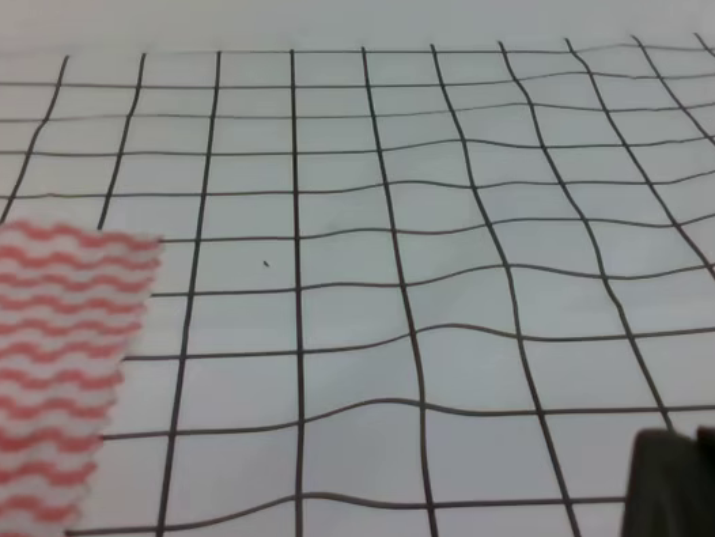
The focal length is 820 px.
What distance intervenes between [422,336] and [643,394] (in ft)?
0.30

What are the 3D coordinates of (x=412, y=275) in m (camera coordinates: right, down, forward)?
(0.025, 0.003, 0.379)

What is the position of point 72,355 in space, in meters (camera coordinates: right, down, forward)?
(-0.113, 0.035, 0.330)

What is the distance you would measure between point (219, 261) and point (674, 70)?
332mm

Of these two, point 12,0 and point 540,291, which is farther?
point 12,0

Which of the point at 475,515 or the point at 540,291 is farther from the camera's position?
the point at 540,291

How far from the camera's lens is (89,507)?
0.28 meters

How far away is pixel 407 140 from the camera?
469mm

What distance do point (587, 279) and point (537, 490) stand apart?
4.78 inches

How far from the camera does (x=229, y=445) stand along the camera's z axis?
301 mm

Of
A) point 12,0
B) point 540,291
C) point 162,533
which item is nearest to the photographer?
point 162,533

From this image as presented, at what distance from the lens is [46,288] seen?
358mm

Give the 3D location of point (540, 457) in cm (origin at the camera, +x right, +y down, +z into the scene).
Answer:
(6.7, 6.9, 30.3)

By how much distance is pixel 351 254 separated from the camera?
0.39 m

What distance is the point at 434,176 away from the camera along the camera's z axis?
1.454 ft

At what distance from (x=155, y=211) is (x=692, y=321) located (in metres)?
0.25

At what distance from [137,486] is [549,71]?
0.38 meters

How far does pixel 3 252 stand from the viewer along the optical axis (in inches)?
14.63

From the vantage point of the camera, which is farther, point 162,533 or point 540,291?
point 540,291

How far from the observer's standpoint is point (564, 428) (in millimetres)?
314

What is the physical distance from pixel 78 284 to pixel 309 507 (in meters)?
0.15

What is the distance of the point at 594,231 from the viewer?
16.00 inches

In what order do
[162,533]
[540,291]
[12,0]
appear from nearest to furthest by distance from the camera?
[162,533]
[540,291]
[12,0]
